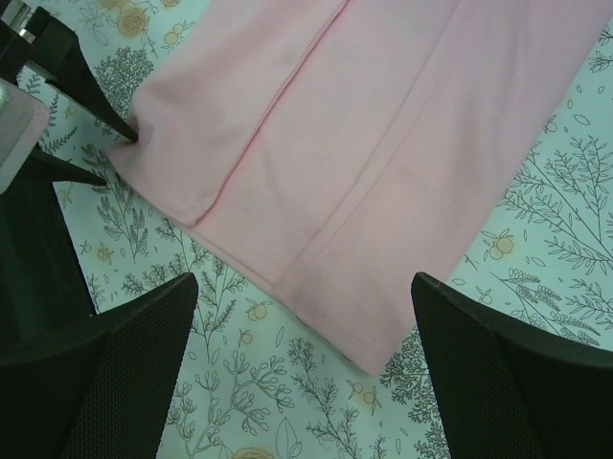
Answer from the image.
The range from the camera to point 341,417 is 0.238 metres.
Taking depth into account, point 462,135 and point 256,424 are 0.237 metres apart.
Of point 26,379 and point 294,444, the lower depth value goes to point 26,379.
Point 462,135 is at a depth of 0.253 metres.
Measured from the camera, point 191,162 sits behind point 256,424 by 0.038 metres.
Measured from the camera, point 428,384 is 0.233 metres away.
